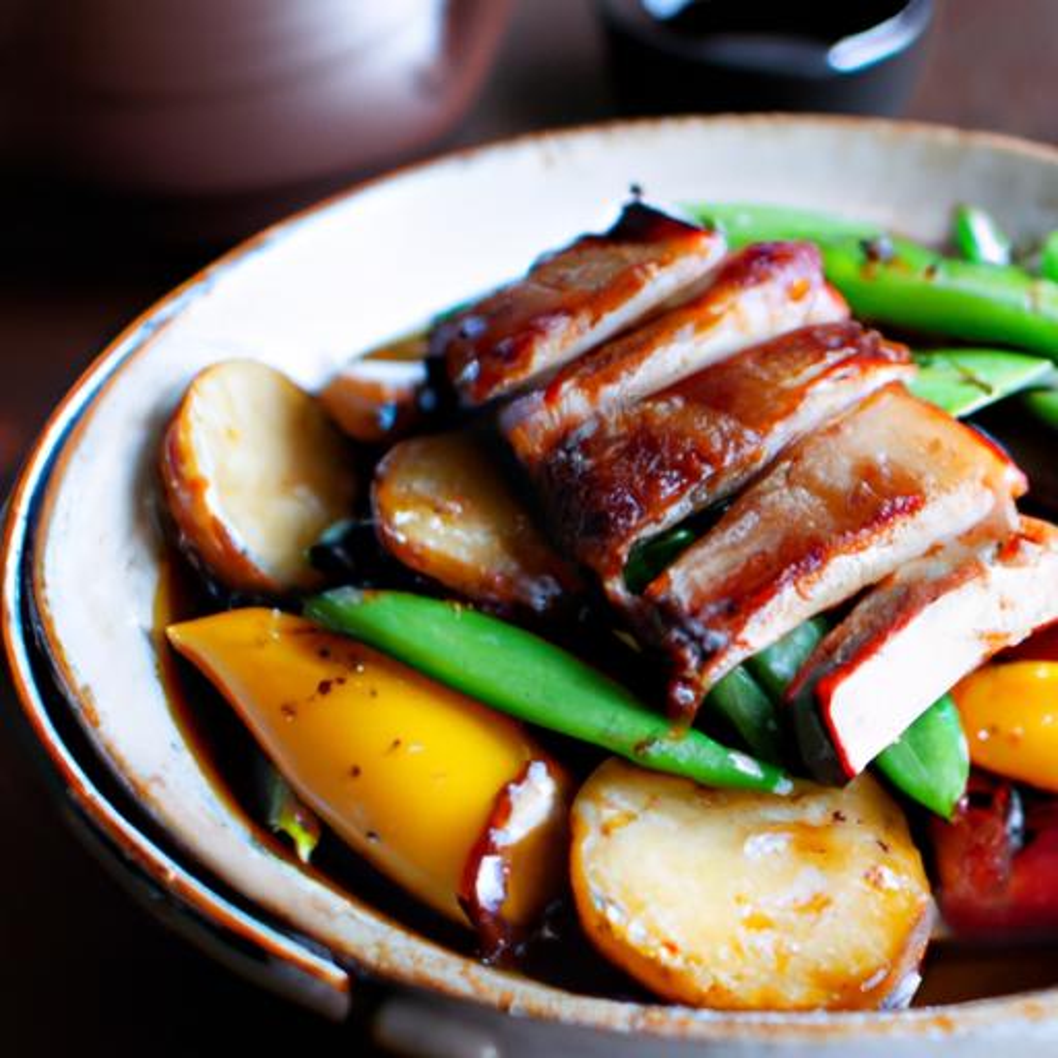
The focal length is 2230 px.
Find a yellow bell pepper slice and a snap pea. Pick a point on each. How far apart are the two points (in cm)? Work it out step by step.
Yellow bell pepper slice: pixel (395, 765), depth ~ 31.0 cm
Snap pea: pixel (534, 682), depth ~ 31.4 cm
Difference across the image ~ 2.2 cm
Depth difference = 31.4 - 31.0 = 0.4 cm
Distance = sqrt(difference across the image**2 + depth difference**2) = sqrt(2.2**2 + 0.4**2) = 2.2 cm
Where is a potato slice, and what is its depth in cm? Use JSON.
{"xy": [751, 889], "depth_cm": 29.7}
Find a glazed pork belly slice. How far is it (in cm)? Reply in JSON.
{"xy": [823, 534], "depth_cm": 30.3}
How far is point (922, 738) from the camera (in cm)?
30.8
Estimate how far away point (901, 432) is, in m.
0.316
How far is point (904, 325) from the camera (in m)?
0.374
